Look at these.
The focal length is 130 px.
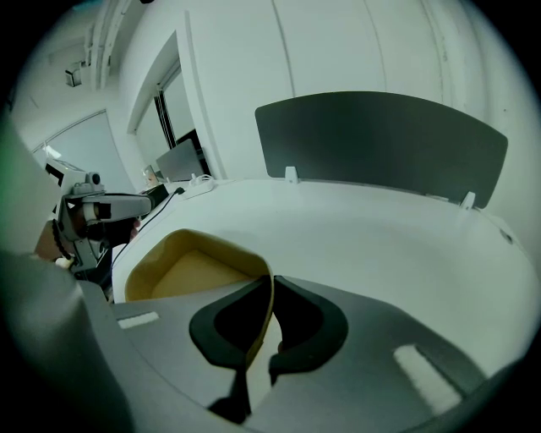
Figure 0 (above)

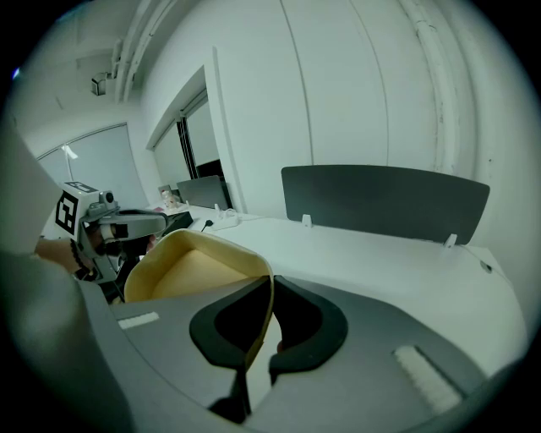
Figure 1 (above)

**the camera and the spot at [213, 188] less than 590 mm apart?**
No.

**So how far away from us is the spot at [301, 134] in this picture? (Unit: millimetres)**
476 mm.

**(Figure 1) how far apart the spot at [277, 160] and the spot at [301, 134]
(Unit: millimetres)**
164 mm.

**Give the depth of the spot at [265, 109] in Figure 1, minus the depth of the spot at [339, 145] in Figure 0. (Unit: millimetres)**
201 mm.

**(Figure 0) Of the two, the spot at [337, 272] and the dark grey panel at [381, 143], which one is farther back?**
The dark grey panel at [381, 143].

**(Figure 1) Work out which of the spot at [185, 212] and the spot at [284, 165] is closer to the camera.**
The spot at [284, 165].

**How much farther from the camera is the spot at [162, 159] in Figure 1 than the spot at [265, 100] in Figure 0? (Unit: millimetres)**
1183 mm.

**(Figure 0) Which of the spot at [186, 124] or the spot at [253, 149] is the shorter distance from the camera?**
The spot at [253, 149].

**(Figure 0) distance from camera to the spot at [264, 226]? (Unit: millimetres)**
274 mm.

